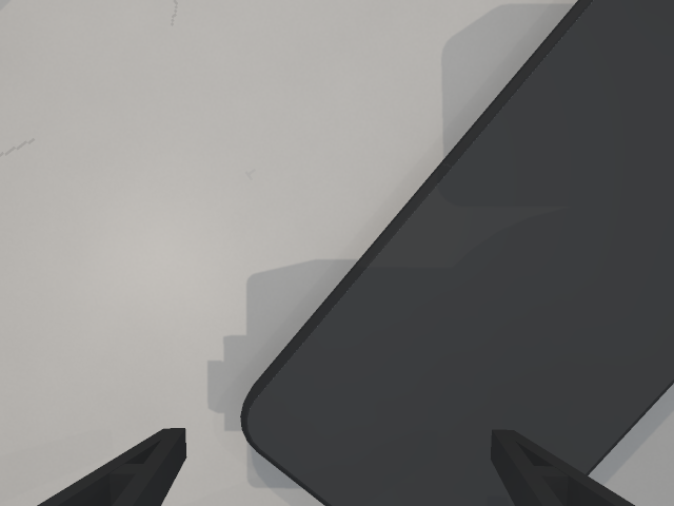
> from the fingertips, is the phone @ (500, 288) under 8 cm away
Write 1 for yes and 0 for no.
1
> Does the point at (19, 473) lie closer than 14 cm to the tips of the claw? Write 1 for yes and 0 for no.
1
> In the wrist cam view, is the point at (565, 0) up or down from where the gripper points, and by how much? Answer in cm.
Target offset 9.9 cm up.
> Is the point at (338, 499) less than 0.98 cm from the gripper's fingertips? Write 1 for yes and 0 for no.
0
